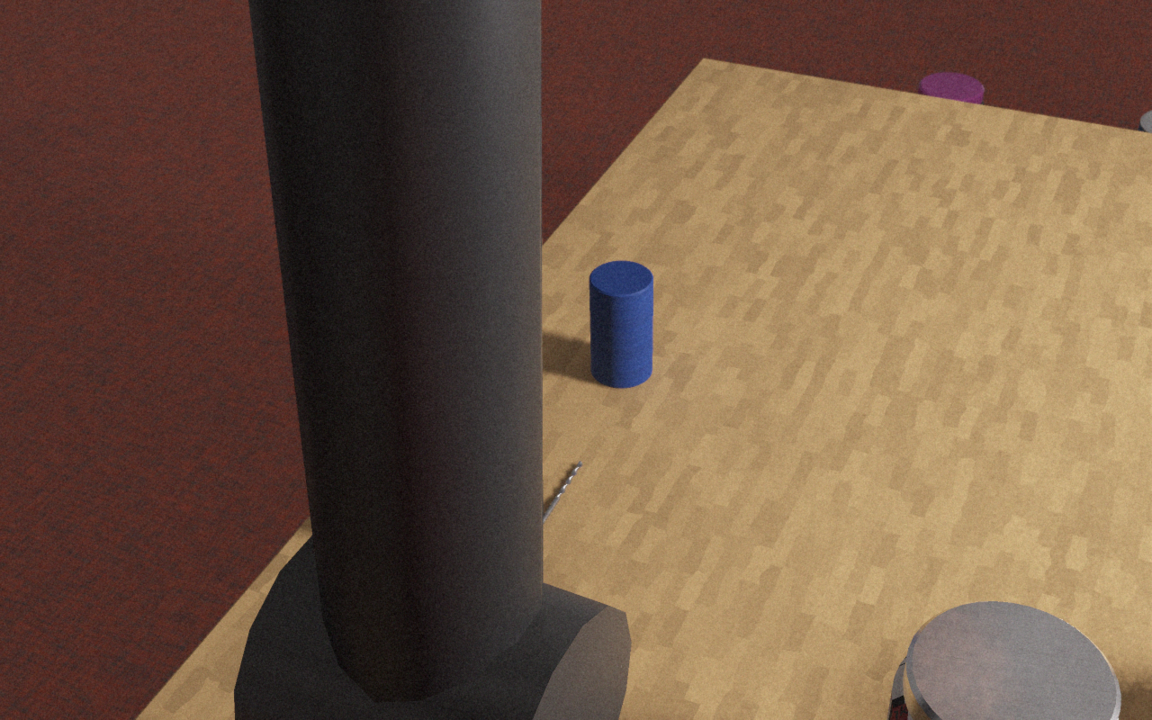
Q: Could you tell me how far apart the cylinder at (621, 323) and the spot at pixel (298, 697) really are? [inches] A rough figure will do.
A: Close to 14 in.
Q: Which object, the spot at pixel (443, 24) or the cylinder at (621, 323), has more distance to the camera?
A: the cylinder at (621, 323)
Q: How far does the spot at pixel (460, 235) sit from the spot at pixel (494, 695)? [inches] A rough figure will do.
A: Around 7 in, point to point.
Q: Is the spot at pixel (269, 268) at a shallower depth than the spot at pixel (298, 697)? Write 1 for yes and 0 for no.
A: 0
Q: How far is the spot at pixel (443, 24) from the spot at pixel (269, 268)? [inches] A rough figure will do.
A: The distance is about 93 in.
